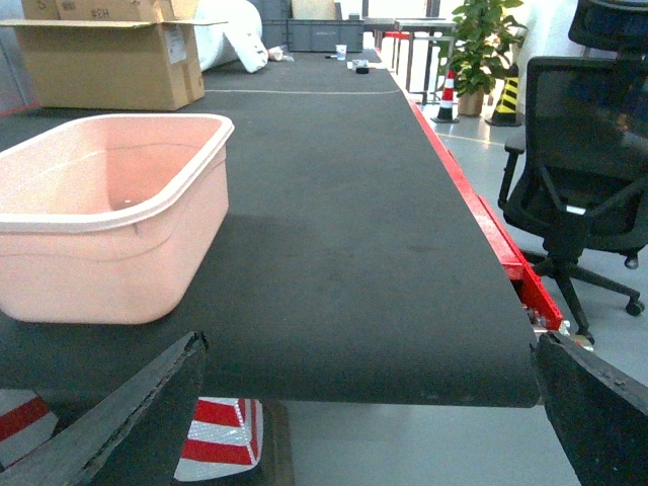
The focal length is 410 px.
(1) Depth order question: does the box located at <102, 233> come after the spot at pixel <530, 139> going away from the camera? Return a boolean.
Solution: False
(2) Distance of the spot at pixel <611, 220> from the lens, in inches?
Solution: Somewhere near 55.3 in.
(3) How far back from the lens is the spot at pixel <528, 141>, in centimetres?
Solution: It's 143.4 cm away.
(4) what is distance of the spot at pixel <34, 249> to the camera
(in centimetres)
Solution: It's roughly 35.8 cm from the lens.
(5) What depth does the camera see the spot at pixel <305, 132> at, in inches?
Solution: The camera is 43.4 in from the spot at pixel <305, 132>.
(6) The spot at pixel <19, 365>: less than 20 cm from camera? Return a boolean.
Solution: False
